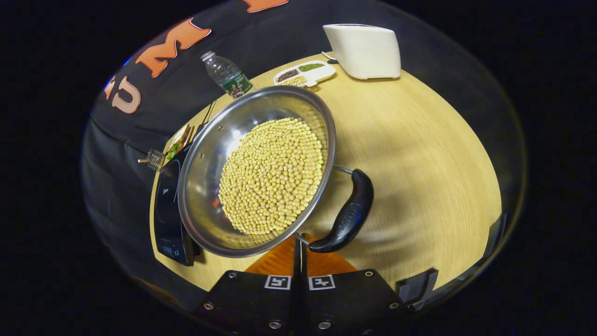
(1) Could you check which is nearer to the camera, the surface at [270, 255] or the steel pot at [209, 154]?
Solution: the surface at [270, 255]
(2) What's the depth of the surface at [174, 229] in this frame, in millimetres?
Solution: 204 mm
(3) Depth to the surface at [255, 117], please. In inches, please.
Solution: 8.6 in
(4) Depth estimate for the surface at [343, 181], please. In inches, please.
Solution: 6.7 in
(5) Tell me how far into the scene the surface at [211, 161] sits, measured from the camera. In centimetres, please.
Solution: 23.0 cm
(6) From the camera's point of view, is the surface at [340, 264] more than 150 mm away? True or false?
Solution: false
